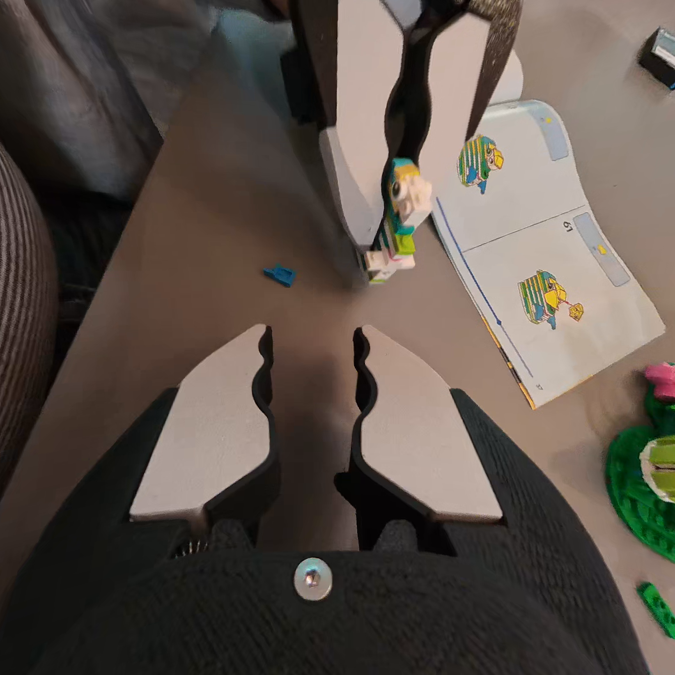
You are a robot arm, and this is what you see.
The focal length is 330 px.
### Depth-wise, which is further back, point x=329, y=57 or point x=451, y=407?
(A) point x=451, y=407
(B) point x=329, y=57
B

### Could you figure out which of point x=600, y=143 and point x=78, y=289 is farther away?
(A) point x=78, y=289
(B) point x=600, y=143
B

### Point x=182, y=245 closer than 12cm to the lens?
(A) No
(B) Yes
A

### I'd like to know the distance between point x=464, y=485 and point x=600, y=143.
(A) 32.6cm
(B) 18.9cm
A

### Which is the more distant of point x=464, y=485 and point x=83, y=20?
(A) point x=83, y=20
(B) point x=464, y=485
A

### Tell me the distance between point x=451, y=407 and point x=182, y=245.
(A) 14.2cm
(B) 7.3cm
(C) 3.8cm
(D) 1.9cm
A

